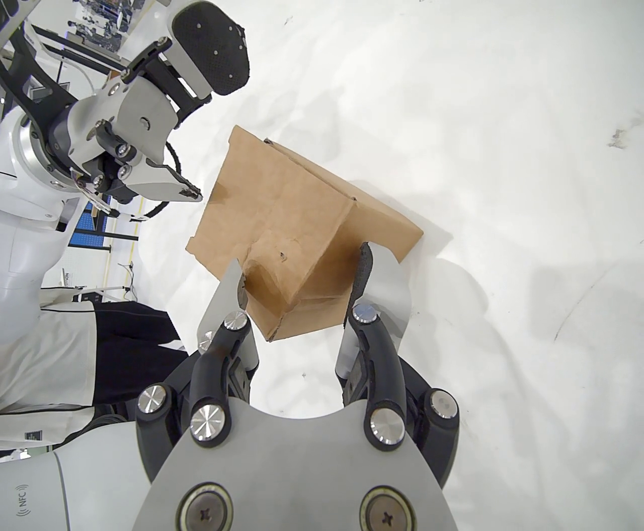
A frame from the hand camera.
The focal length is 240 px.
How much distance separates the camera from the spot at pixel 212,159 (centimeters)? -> 36.5 cm or so.
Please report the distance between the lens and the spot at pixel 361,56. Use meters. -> Maybe 0.192 m.
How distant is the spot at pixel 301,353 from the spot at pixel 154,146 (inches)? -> Just about 7.7 in.
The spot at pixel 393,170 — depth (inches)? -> 6.6 in from the camera.
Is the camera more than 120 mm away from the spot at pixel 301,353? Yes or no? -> yes
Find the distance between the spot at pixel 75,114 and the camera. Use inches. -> It's 6.1 in away.
